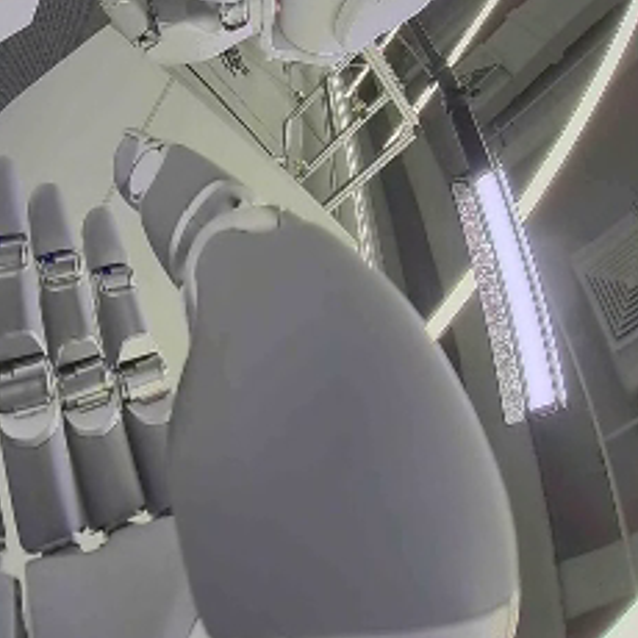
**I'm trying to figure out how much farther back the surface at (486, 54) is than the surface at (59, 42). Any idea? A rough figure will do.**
Approximately 2.9 metres

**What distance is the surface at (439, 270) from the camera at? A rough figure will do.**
Approximately 3.1 metres

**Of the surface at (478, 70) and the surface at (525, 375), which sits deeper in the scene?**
The surface at (478, 70)

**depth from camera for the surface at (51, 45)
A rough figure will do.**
Approximately 0.4 metres

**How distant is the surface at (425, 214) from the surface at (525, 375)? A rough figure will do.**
Approximately 2.8 metres

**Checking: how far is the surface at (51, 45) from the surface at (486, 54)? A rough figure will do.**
Approximately 4.0 metres

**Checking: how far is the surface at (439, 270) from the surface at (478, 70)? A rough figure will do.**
Approximately 1.8 metres

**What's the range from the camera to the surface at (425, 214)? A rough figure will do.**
Approximately 3.2 metres

